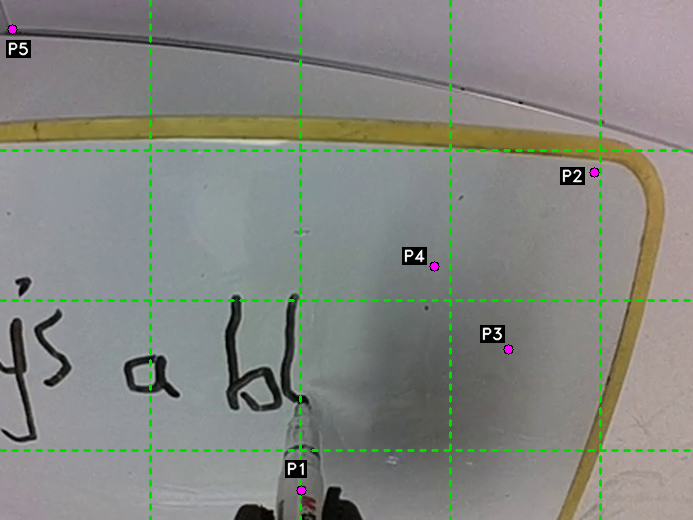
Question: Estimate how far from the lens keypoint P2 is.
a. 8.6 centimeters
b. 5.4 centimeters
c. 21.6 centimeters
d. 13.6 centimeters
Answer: d

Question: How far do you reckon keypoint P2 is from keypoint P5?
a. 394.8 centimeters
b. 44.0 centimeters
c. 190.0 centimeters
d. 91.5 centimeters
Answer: d

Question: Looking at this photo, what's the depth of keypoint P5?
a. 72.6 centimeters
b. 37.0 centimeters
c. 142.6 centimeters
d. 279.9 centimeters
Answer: a

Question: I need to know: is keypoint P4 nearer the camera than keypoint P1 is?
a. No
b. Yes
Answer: a

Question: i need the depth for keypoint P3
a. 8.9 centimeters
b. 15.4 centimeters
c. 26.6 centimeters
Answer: b

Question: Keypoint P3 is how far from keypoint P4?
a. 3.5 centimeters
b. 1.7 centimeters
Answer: a

